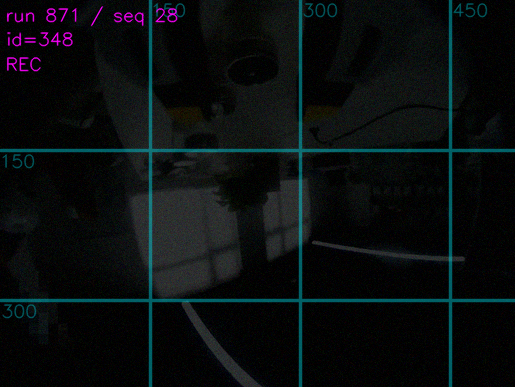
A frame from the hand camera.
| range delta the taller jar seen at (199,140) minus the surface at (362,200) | -4.22 meters |
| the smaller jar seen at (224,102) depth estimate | 0.17 meters |
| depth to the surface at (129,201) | 1.94 meters |
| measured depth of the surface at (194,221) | 2.59 meters |
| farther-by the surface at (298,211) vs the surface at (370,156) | 3.24 meters |
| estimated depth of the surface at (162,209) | 2.27 meters |
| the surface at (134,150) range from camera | 0.52 meters |
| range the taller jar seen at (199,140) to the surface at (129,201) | 2.39 meters |
